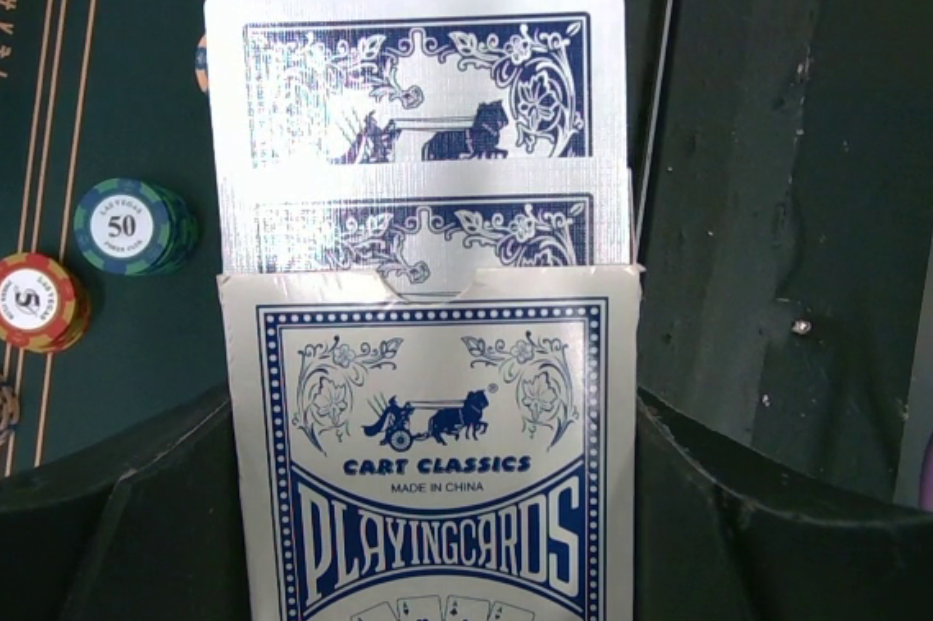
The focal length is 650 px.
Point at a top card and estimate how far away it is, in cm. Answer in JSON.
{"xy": [423, 71], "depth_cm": 9.7}
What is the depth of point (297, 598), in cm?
6.5
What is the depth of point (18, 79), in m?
0.29
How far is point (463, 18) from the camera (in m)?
0.10
